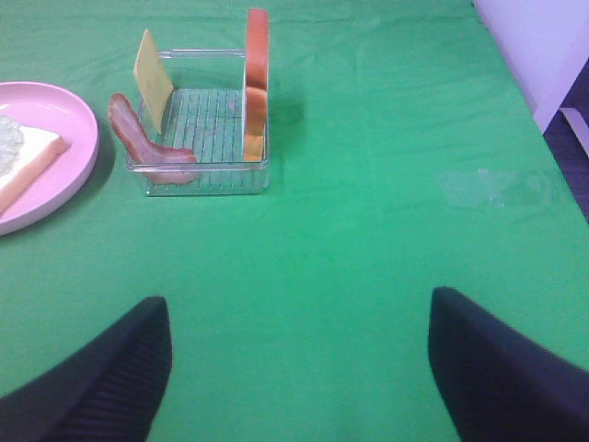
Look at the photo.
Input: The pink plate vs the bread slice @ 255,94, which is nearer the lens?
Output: The bread slice.
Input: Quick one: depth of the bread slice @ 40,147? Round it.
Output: The bread slice @ 40,147 sits about 18 in away.
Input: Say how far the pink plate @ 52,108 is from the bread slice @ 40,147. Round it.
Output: ~3 in
